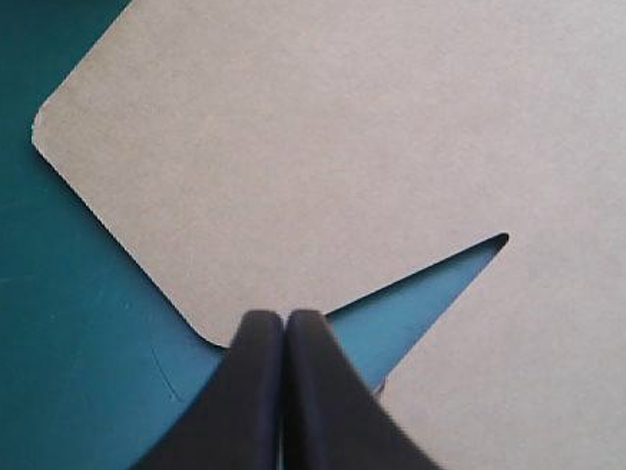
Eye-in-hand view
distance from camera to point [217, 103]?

Somewhere near 10 inches.

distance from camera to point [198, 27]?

Somewhere near 11 inches.

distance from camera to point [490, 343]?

Somewhere near 9 inches.

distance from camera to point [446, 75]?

Somewhere near 11 inches.

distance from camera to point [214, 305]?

Somewhere near 9 inches.

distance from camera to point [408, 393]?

Somewhere near 9 inches.

